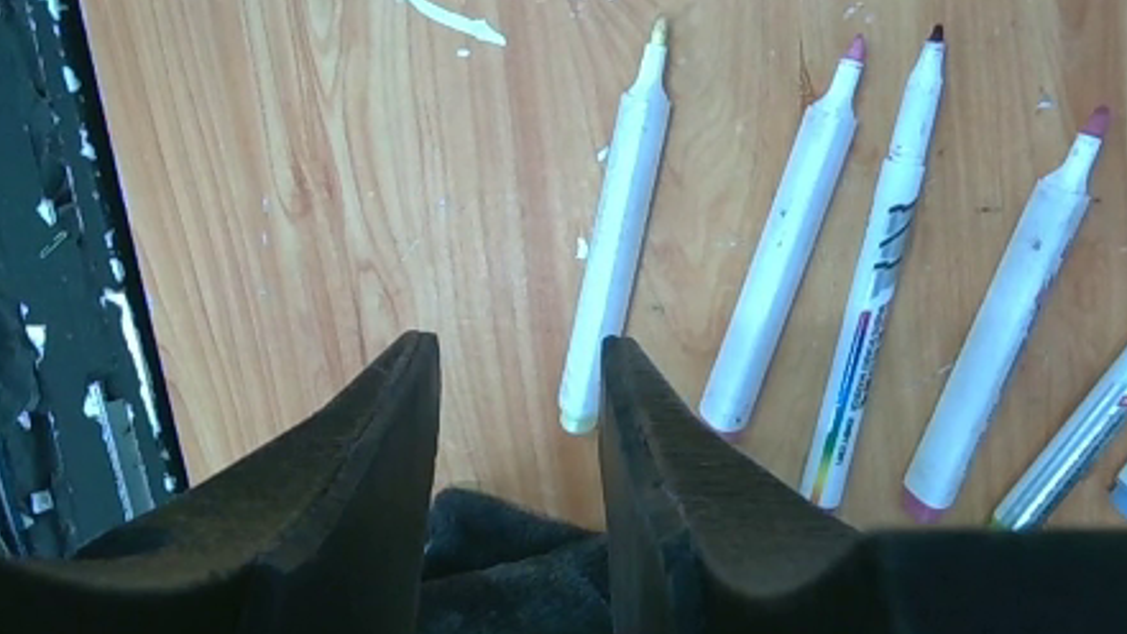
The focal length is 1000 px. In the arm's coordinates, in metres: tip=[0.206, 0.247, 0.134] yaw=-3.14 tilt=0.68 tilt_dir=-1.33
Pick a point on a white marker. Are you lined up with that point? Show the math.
White marker: pixel (645, 108)
Where the gripper would land if lowered vertically: (618, 217)
Gap right in the picture: about 0.007 m
Gap up in the picture: about 0.029 m
Picture right, in the arm's axes = (cos(yaw), sin(yaw)) = (cos(-3.14), sin(-3.14)) = (-1.000, -0.002)
Picture up, in the arm's axes = (-sin(yaw), cos(yaw)) = (0.002, -1.000)
Move = gap right * picture right + gap up * picture up = 0.007 * (-1.000, -0.002) + 0.029 * (0.002, -1.000) = (-0.007, -0.029) m
New position = tip + move = (0.206, 0.247) + (-0.007, -0.029) = (0.199, 0.218) m
Length of the move = sqrt((-0.007)^2 + (-0.029)^2) = 0.030 m
Lined up (within 0.02 m)? 0.030 >= 0.02, so no
